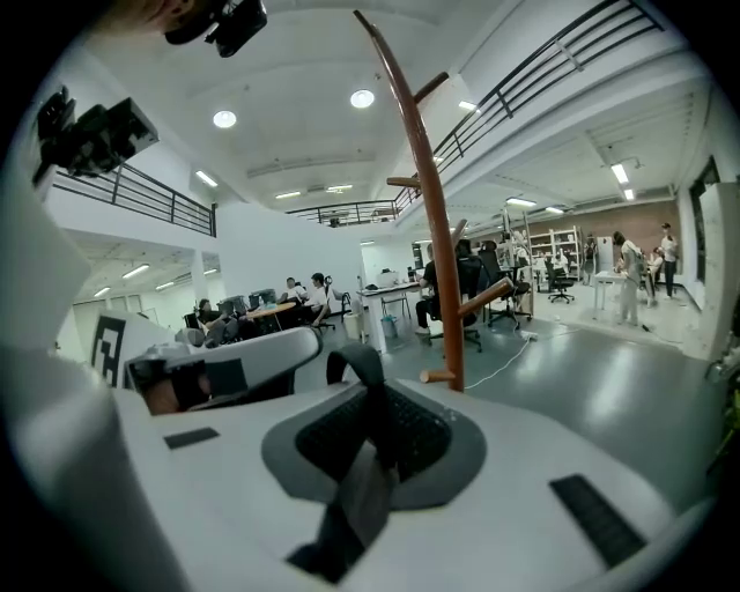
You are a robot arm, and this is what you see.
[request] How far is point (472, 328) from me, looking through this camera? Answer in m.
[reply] 2.31
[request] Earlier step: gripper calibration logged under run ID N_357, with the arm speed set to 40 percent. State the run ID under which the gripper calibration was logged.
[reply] The gripper calibration was logged under run ID N_357.
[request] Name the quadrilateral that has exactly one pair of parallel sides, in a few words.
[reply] A trapezoid (or trapezium)
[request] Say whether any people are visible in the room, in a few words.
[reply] Yes, several people are.
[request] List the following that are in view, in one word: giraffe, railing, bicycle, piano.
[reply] Railing
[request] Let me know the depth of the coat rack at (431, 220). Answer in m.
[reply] 0.26
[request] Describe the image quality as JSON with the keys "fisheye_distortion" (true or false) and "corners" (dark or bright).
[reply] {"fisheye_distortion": true, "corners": "dark"}
